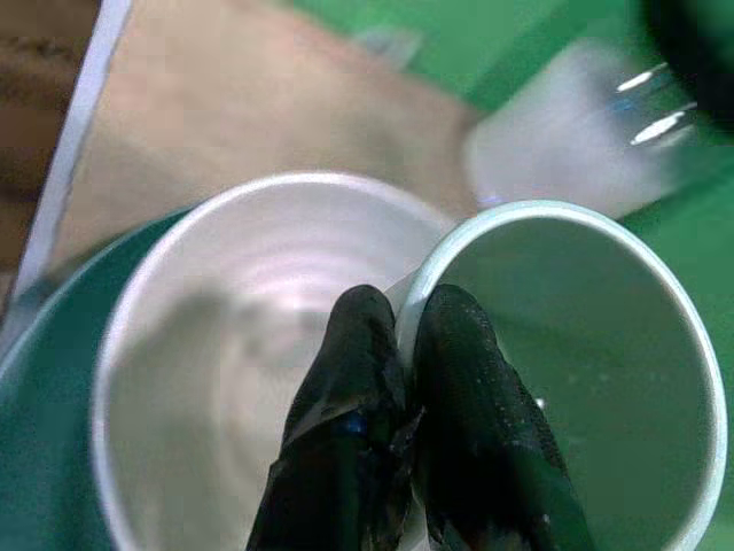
What is the Euclidean distance between the spot at 455,402 and the spot at 115,482 in m? No need to be exact. Return JSON.

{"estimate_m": 0.08}

What is the Euclidean distance between the spot at 176,194 and the spot at 340,29 in m? No need to be exact. Return JSON.

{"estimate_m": 0.15}

What is the Euclidean distance between the spot at 180,371 and the spot at 497,153 in m? No need to be exact. Return JSON.

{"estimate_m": 0.22}

Checking: how far is the spot at 115,482 from my camera right now in m? No need to be exact. Return JSON.

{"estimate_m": 0.10}

